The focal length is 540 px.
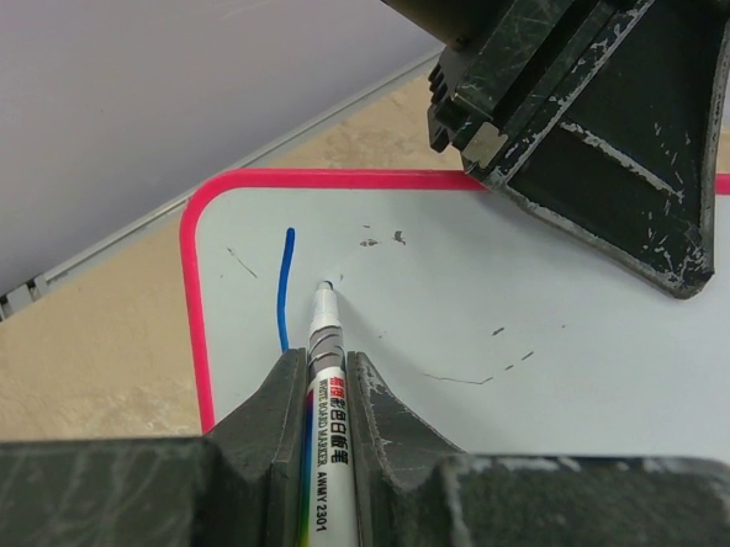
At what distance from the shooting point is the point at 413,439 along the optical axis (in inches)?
3.36

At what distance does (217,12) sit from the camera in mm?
500

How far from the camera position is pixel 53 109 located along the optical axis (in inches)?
18.08

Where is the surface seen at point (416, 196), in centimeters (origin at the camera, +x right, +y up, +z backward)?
(1.5, 2.4, -16.6)

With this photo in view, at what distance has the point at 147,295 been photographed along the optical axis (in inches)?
18.87

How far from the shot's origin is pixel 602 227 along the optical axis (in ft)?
0.50

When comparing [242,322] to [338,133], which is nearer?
[242,322]

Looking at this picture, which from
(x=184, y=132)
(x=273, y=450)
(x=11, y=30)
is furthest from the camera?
(x=184, y=132)

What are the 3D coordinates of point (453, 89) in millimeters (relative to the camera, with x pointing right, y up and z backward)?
(20, 42, -122)

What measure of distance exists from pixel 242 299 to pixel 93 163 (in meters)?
0.43

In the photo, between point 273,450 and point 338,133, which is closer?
point 273,450

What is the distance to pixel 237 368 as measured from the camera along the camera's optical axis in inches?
7.15

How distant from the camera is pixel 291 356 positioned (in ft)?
0.44

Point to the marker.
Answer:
(324, 328)

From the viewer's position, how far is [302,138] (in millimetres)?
604

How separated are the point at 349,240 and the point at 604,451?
0.367ft

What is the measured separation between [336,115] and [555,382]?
509 mm

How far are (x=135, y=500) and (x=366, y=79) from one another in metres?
0.69
